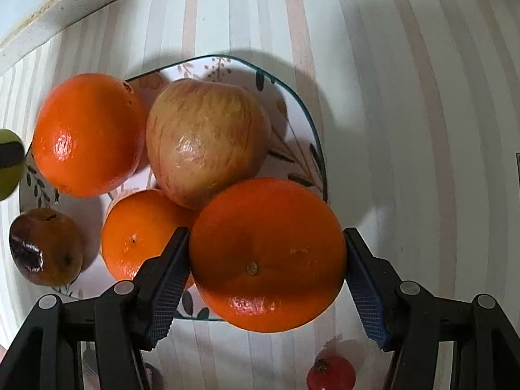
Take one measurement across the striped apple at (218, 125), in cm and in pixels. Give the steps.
True size ≈ 6.0 cm
Opposite edges: (151, 167), (259, 100)
Size in the image = √((259 - 151)² + (167 - 100)²) = 127 px
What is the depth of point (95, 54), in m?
0.23
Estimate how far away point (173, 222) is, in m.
0.13
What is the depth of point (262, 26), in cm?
18.9
